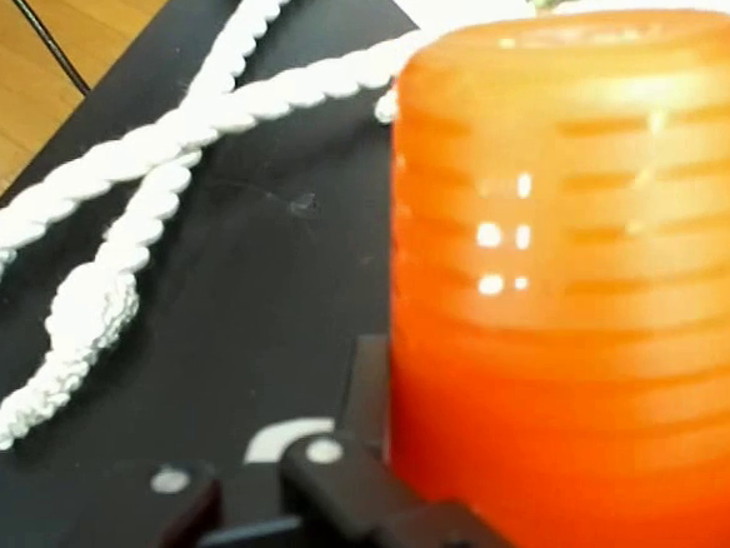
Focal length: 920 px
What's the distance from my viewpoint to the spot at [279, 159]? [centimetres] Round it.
29 cm
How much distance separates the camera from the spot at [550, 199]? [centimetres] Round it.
12 cm
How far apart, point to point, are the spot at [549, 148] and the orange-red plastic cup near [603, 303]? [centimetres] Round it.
2 cm
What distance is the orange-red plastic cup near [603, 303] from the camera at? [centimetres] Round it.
13 cm
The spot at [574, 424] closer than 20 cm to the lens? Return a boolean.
true
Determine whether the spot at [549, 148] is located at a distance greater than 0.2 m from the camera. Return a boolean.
false
